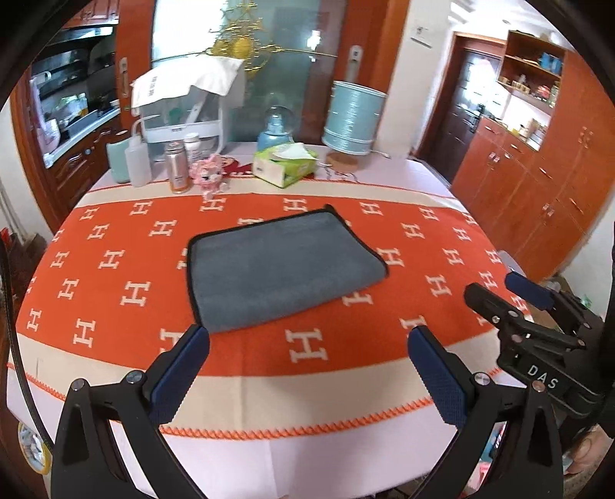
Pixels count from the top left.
(1) Could you check if the surface at [333, 301] is closer to the camera than 74 centimeters? (Y/N)
Solution: Y
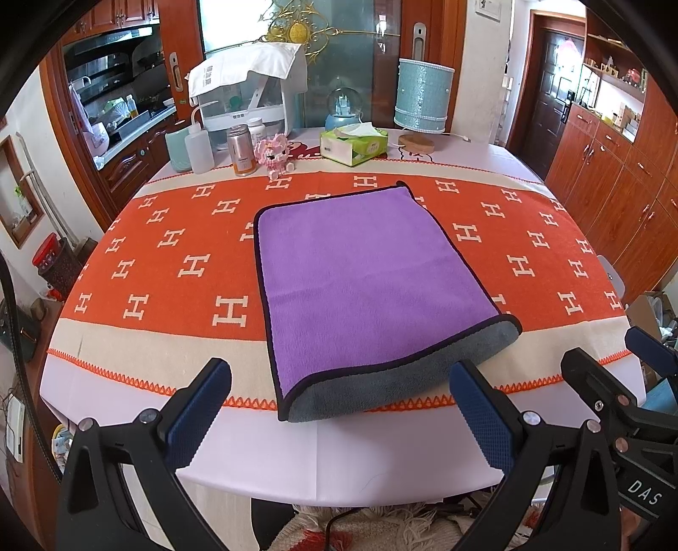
(2) Could you check if the surface at [530, 114] is closer to the camera than 100 centimeters? (Y/N)
Solution: N
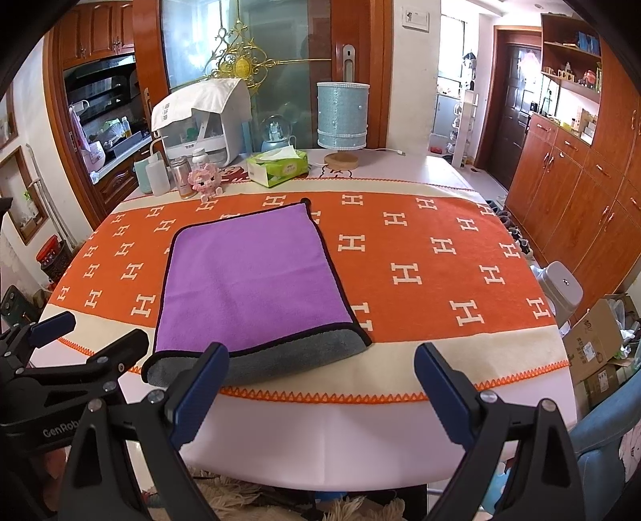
(3) Could you check if the surface at [495, 103] is closer to the camera than 100 centimeters? (Y/N)
Solution: N
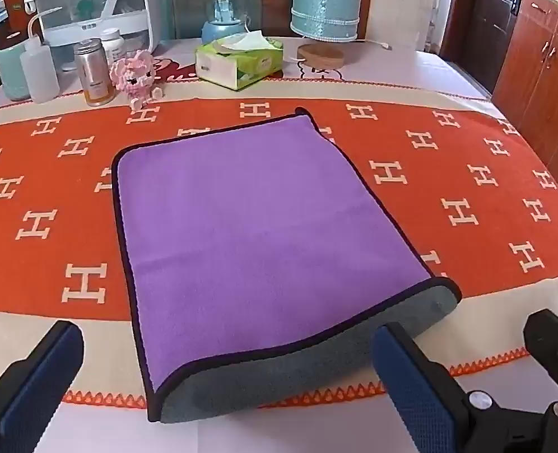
(4) Could you check if the surface at [167, 444] is closer to the camera than 10 centimeters? (Y/N)
Solution: N
